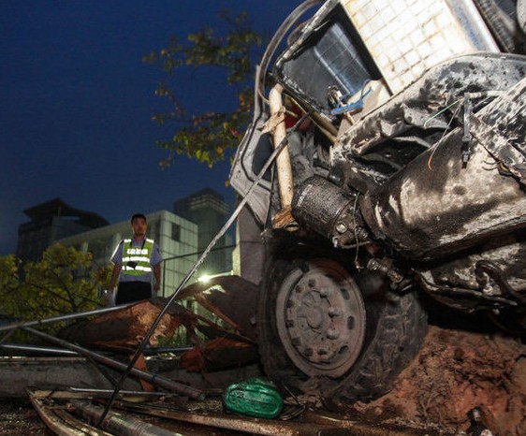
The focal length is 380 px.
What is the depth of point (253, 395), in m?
2.26
